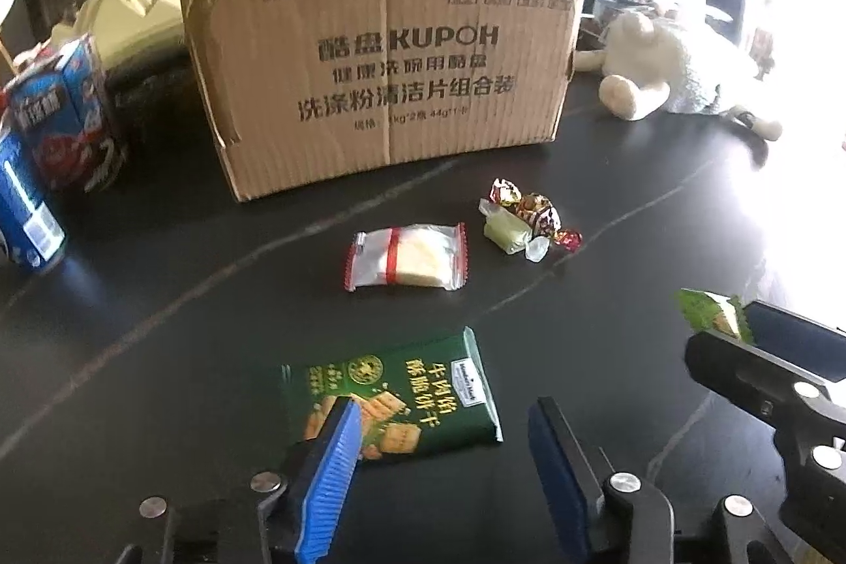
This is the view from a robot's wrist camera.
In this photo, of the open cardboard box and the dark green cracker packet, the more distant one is the open cardboard box.
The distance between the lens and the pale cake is 8 inches.
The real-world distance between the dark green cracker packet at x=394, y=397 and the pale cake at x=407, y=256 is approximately 3 inches.
